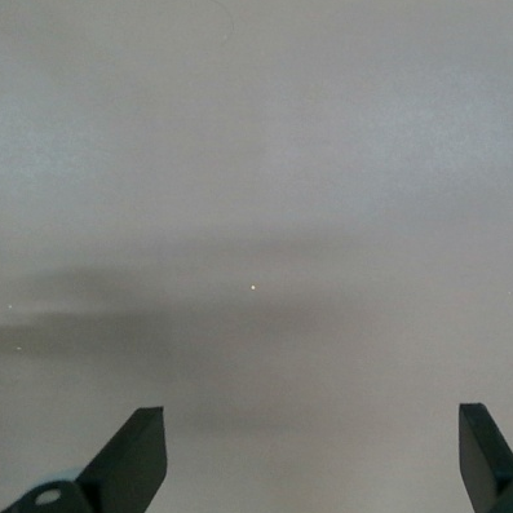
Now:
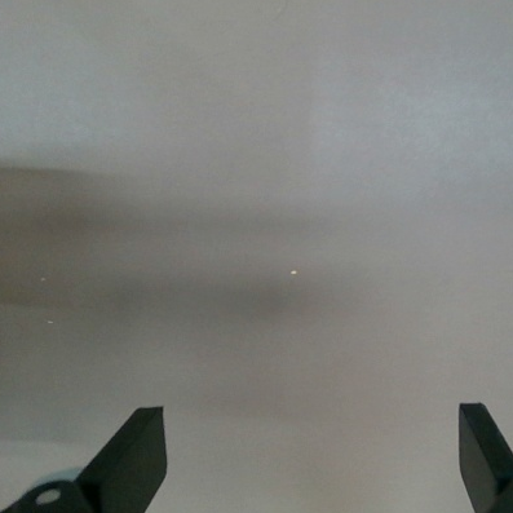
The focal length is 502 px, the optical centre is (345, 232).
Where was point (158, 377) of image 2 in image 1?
[127, 398]
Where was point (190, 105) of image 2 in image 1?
[145, 131]
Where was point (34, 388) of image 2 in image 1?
[5, 415]
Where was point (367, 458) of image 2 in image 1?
[336, 467]
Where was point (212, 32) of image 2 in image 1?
[163, 61]
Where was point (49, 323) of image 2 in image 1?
[18, 350]
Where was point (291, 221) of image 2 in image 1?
[248, 238]
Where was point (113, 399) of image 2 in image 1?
[83, 422]
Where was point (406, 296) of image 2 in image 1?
[364, 305]
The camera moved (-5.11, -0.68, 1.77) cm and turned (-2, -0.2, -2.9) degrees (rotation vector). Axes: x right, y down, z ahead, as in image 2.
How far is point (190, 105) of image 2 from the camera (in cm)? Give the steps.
Match in image 1: (145, 131)
Lens distortion: small
Without the rotation = (145, 131) rotated by (2, 0.2, 2.9) degrees = (151, 103)
Disparity in x = 151 - 190 = -39 px
Pixels from centre = 151 - 345 = -194 px
Depth = (focal length * move right - pixels from centre * move ahead) / disparity = (502 * (-5.11) - (-194) * 1.77) / (-39) = (-2565.22 - (-343.38)) / (-39) = -2221.84 / (-39) = 57.0 cm
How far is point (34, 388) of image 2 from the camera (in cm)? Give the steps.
Match in image 1: (5, 415)
Lens distortion: small
Without the rotation = (5, 415) rotated by (2, 0.2, 2.9) degrees = (3, 378)
Disparity in x = 3 - 34 = -31 px
Pixels from centre = 3 - 345 = -342 px
Depth = (focal length * move right - pixels from centre * move ahead) / disparity = (502 * (-5.11) - (-342) * 1.77) / (-31) = (-2565.22 - (-605.34)) / (-31) = -1959.88 / (-31) = 63.2 cm
